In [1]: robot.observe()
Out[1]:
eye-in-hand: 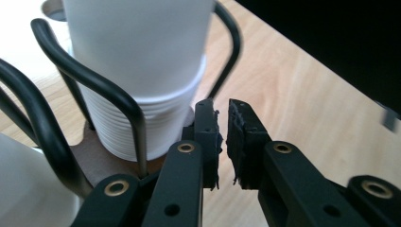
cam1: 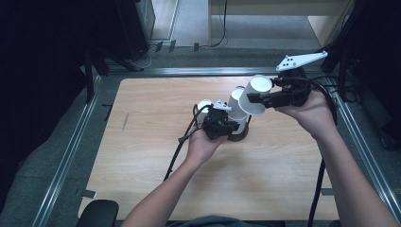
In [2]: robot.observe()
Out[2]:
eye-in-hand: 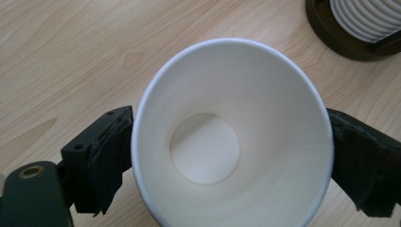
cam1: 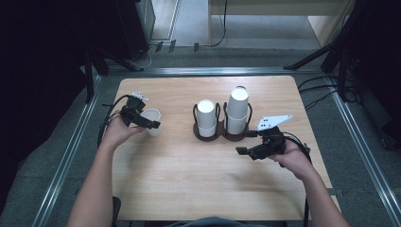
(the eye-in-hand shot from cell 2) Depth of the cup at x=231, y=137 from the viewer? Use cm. about 14.4 centimeters
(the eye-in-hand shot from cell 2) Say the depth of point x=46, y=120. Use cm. about 15.4 centimeters
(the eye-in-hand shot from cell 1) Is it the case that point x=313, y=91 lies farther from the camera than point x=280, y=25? no
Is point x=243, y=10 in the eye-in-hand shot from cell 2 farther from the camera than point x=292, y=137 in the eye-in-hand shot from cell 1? no
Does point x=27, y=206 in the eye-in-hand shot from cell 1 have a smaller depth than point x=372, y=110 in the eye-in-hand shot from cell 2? yes
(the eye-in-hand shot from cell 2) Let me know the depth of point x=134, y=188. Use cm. about 14.9 centimeters
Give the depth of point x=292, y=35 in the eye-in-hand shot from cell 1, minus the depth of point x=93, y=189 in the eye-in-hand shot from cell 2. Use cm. 44.7 centimeters
